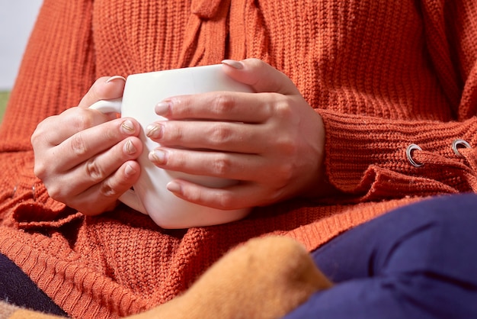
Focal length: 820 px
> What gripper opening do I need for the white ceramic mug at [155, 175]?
10.1 cm
